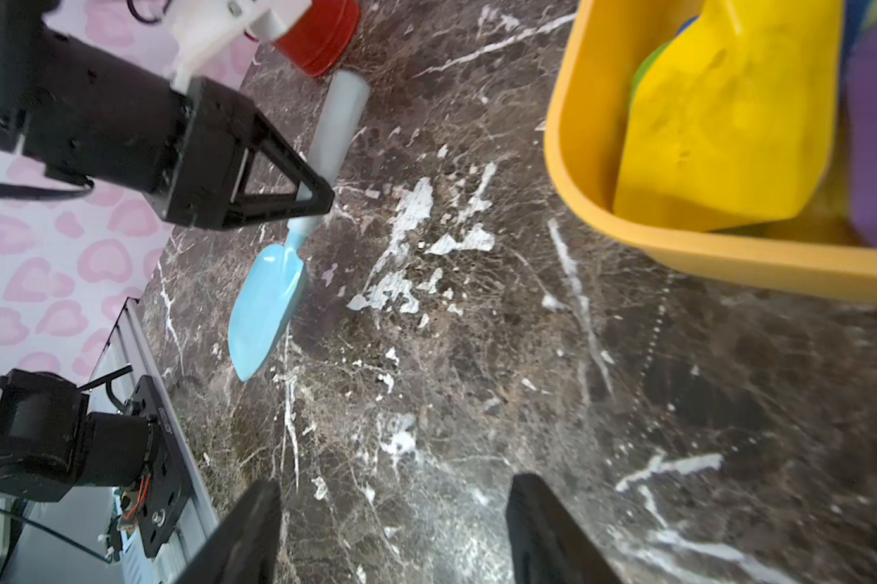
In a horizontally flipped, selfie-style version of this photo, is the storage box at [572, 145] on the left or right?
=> left
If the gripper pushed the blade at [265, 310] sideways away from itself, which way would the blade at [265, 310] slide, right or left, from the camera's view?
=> left
